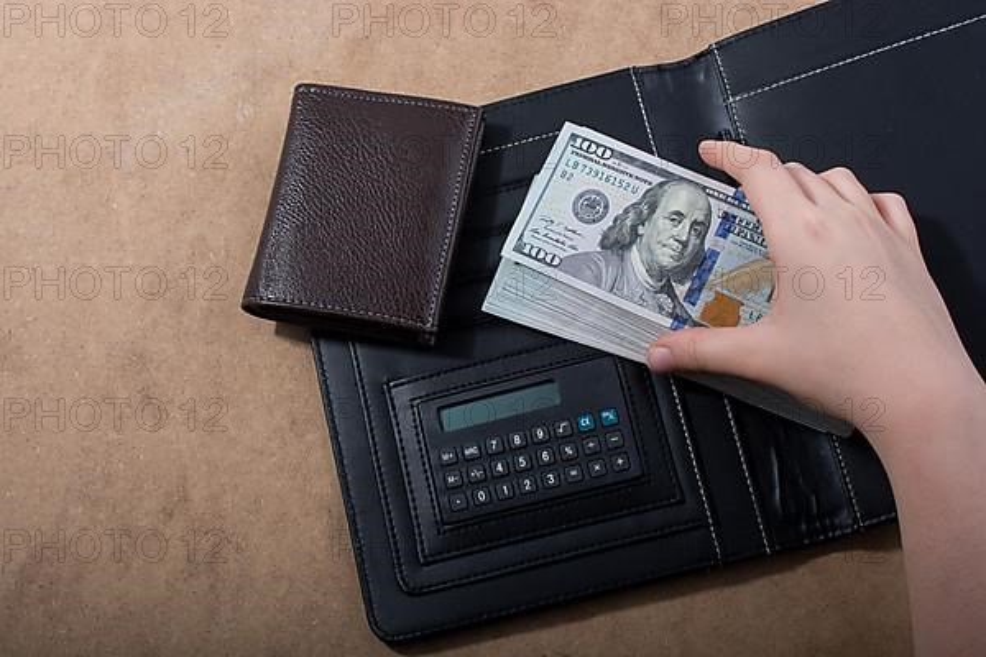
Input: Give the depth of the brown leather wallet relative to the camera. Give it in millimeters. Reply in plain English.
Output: The brown leather wallet is at a depth of 720 millimetres.
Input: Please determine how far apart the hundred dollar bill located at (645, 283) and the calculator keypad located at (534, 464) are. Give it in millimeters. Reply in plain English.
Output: A straight line from the hundred dollar bill located at (645, 283) to the calculator keypad located at (534, 464) would be 88 millimetres long.
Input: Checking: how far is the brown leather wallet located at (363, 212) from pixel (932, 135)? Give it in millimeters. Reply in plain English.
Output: Between the brown leather wallet located at (363, 212) and pixel (932, 135), the distance is 238 millimetres.
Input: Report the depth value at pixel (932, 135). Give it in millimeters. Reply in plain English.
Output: By my estimate, pixel (932, 135) is 729 millimetres from the camera.
